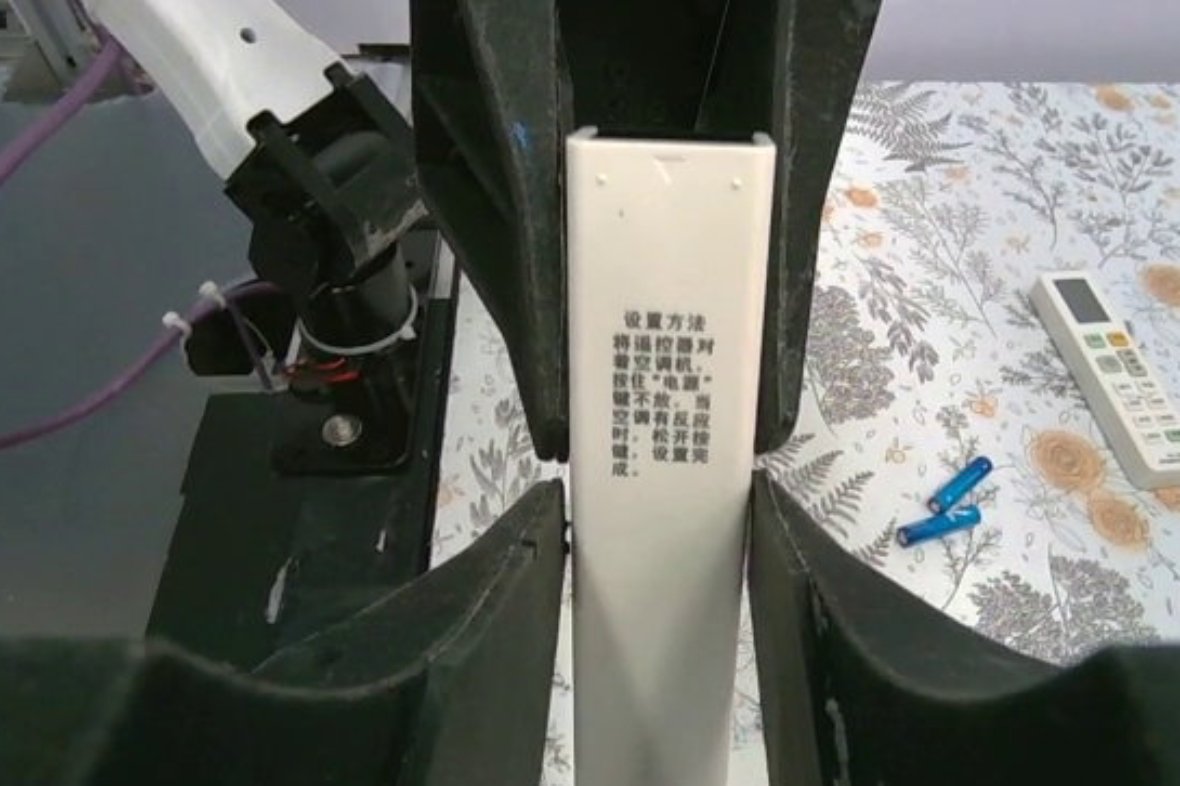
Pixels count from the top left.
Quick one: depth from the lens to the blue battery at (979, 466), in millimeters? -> It's about 443 mm away.
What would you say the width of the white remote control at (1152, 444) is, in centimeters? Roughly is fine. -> That'd be about 4 cm.
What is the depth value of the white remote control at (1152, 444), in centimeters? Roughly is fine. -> Depth: 44 cm.
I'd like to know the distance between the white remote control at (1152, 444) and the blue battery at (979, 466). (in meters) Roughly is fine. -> I'd say 0.09 m.
